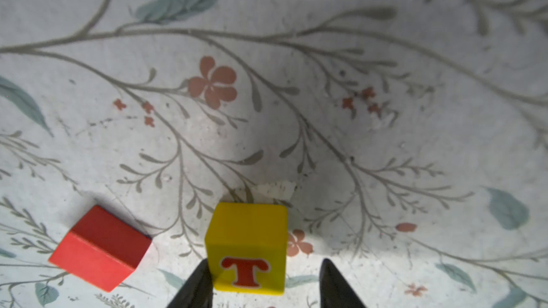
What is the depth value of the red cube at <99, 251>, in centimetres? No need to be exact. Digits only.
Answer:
9
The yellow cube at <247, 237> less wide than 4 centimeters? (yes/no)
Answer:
Yes
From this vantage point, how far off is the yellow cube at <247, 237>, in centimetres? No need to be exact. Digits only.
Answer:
8
